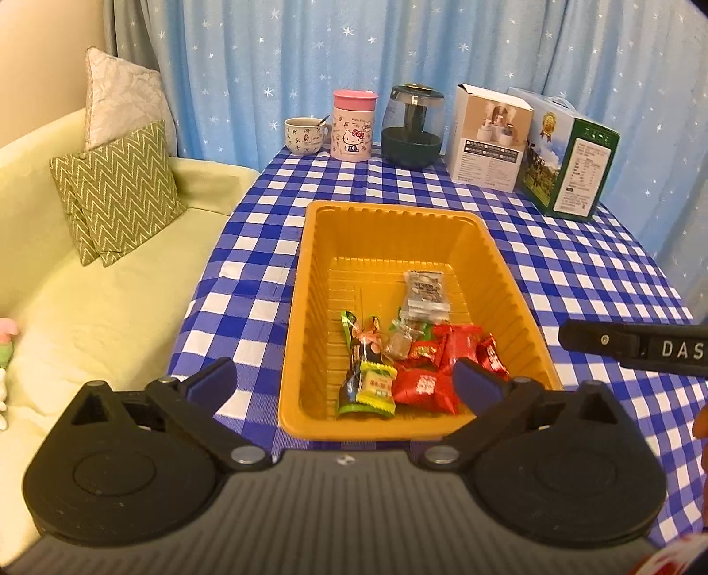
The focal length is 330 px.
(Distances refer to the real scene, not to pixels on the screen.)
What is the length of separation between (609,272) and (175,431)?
0.603 meters

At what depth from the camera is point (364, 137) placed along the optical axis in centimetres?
61.2

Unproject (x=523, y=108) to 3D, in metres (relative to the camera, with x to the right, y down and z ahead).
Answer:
(0.325, -0.312, 0.480)

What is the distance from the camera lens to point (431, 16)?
620 millimetres

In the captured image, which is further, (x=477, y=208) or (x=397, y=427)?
(x=477, y=208)

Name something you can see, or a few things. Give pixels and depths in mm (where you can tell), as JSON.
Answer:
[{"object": "small yellow-green wrapped square", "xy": [376, 385], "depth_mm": 245}, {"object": "green carton", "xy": [571, 168], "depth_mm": 464}, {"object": "patterned mug", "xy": [305, 136], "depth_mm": 617}, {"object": "grey-and-clear printed packet", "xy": [426, 296]}, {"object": "orange ribbed plastic tray", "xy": [310, 274], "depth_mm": 292}, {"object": "white carton", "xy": [489, 139], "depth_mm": 535}]

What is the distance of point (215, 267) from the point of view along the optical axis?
15.00 inches

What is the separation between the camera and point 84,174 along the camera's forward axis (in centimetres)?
71.9

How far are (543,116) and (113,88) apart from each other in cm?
123.9

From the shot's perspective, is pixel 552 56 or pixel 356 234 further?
pixel 552 56

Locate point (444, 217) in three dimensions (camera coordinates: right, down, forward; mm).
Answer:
(119, -75, 382)

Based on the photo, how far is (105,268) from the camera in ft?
2.743

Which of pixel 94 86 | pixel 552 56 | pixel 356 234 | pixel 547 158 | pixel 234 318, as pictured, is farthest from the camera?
pixel 94 86

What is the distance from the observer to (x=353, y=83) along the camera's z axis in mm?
811

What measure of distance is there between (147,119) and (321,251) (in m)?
1.018

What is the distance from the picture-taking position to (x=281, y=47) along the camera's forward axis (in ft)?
2.569

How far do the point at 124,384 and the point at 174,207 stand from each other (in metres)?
0.659

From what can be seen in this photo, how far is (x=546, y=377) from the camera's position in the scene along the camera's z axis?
0.221 m
